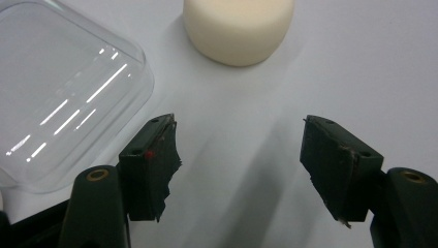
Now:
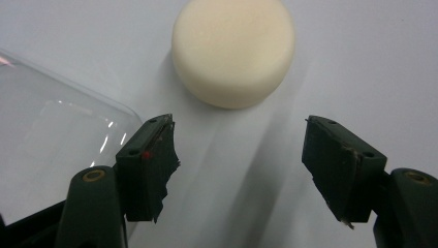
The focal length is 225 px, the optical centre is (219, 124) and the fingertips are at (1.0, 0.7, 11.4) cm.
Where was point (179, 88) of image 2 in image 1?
[185, 43]
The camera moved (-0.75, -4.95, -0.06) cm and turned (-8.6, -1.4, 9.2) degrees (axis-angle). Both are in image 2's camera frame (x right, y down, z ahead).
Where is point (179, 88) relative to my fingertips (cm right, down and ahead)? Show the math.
Same point in image 1: (185, 43)
Lens distortion: small
With the camera's turn undone = (185, 43) rotated by (8.6, 1.4, -9.2) degrees = (172, 10)
Parallax in y = 10 - 88 = -78 px
Pixels from centre = 10 - 124 = -114 px
Depth = (focal length · move down - pixels from centre · move ahead) / parallax = (225 · (-4.95) - (-114) · (-0.06)) / (-78) = (-1113.75 - 6.84) / (-78) = -1120.59 / (-78) = 14.4 cm
Right of the camera = (x - centre x) · depth / focal length = (179 - 219) · 14.4 / 225 = -2.6 cm
Down from the camera = (y - centre y) · depth / focal length = (88 - 124) · 14.4 / 225 = -2.3 cm
Offset = (right, down, depth) - fingertips = (-2.6, -2.3, 14.4) - (1.0, 0.7, 11.4) = (-3.6, -3.0, 3.0) cm
Between the fingers? no
